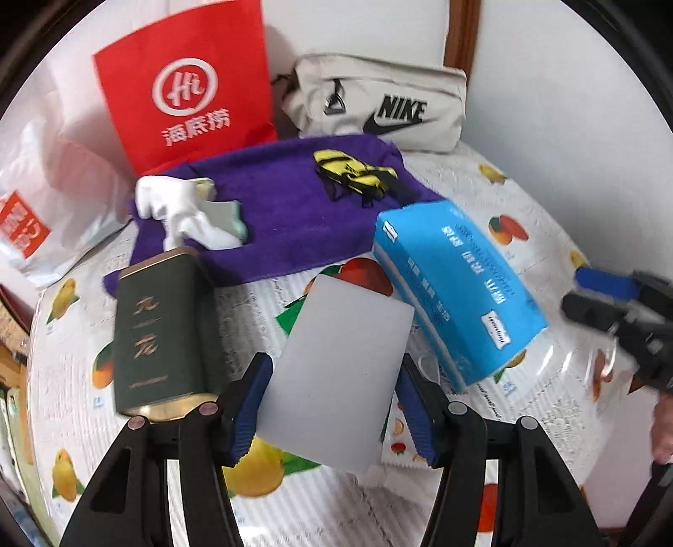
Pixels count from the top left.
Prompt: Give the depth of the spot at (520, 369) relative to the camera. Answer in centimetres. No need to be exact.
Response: 19 centimetres

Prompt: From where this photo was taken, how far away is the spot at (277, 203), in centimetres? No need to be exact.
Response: 29 centimetres

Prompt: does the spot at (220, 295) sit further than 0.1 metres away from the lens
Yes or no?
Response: yes

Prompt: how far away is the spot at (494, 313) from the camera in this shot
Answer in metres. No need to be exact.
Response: 0.16 metres

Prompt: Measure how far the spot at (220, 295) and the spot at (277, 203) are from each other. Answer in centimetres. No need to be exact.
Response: 13 centimetres

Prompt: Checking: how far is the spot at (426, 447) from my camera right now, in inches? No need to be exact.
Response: 3 inches

